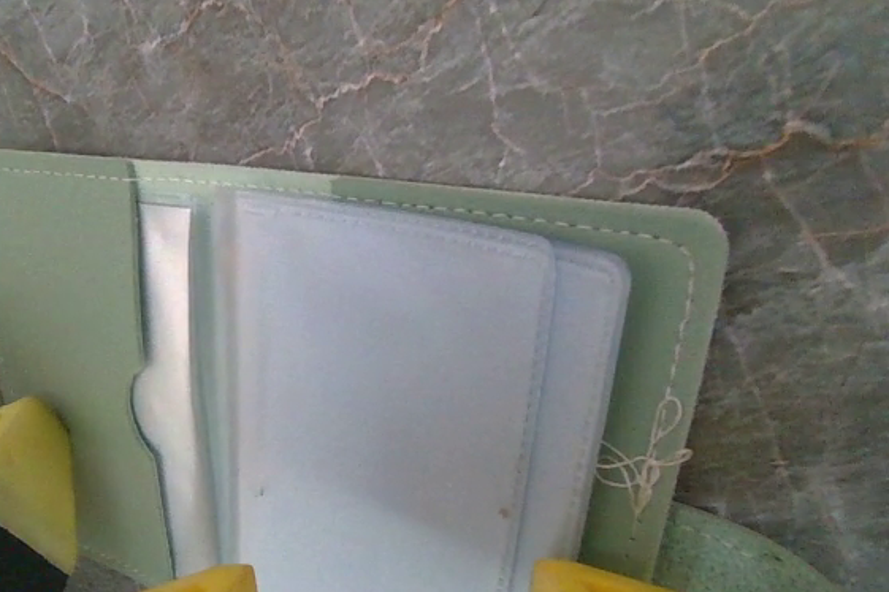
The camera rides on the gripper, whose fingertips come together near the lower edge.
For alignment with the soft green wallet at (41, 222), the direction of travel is left.
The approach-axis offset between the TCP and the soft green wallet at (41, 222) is 2.7 inches.
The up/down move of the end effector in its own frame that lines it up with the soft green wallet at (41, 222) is 1.5 inches up.
